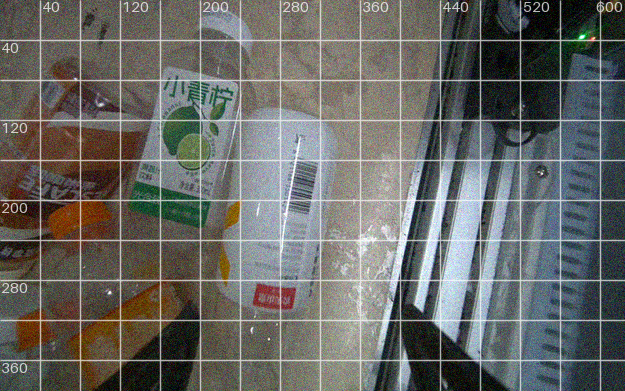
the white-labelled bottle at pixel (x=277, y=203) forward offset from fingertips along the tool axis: 37 mm
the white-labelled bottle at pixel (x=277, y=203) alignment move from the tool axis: left: 11 mm and up: 31 mm
